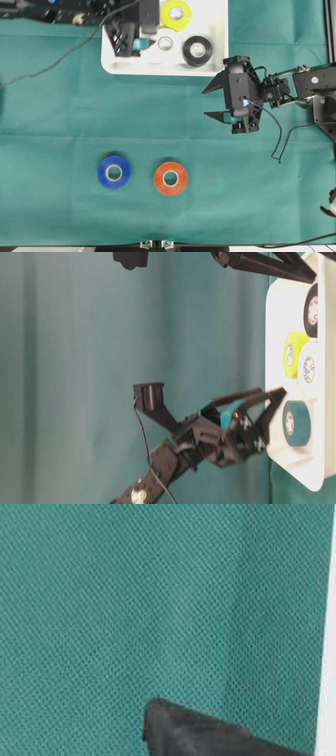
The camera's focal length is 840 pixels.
Input: So how far away from us is point (131, 705) in this picture?
Output: approximately 0.243m
Input: Is point (40, 585) less than 0.1m from the camera? (Y/N)
Output: N
Input: What's the distance to point (12, 508) from the camera position?
Output: approximately 0.250m
Input: i need the depth for point (215, 593)
Output: approximately 0.258m
